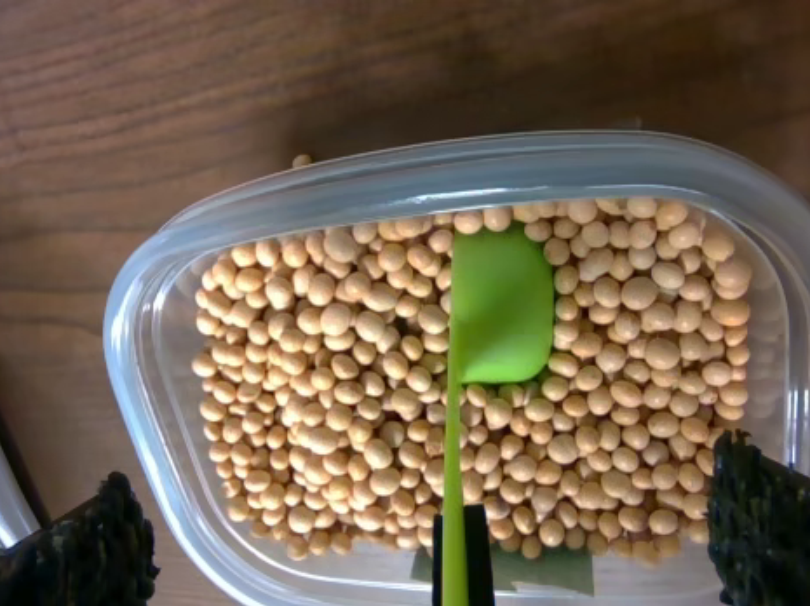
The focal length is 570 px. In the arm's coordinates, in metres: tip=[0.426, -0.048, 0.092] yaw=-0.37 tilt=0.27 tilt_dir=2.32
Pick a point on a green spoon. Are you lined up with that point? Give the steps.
Green spoon: at (500, 347)
Spot straight below the gripper: (458, 387)
Error right in the image ≈ 0.010 m
Error up in the image ≈ 0.013 m
Image right, in the arm's axes = (cos(yaw), sin(yaw)) = (cos(-0.37), sin(-0.37)) = (0.932, -0.362)
Image up, in the arm's axes = (-sin(yaw), cos(yaw)) = (0.362, 0.932)
Move = error right · image right + error up · image up = 0.010 · (0.932, -0.362) + 0.013 · (0.362, 0.932) = (0.014, 0.008) m
Target = tip + move = (0.426, -0.048) + (0.014, 0.008) = (0.440, -0.040) m
Distance to move = √(0.014² + 0.008²) = 0.016 m
Lined up (within 0.02 m)? 0.016 < 0.02, so yes
